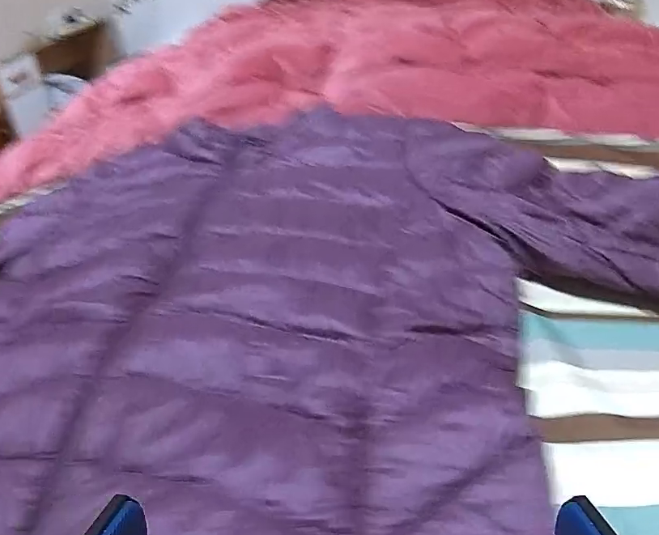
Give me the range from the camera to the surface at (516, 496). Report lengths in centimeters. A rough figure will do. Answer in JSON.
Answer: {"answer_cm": 14}
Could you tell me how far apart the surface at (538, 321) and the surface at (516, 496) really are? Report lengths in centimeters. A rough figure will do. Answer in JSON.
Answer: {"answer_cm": 14}
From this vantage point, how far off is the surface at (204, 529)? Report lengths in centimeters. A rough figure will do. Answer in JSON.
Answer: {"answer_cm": 14}
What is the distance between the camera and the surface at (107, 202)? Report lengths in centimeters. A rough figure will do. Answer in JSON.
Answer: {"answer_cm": 41}
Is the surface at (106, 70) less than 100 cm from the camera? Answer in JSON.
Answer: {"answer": false}
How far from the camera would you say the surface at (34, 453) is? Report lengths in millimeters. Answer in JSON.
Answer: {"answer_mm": 185}
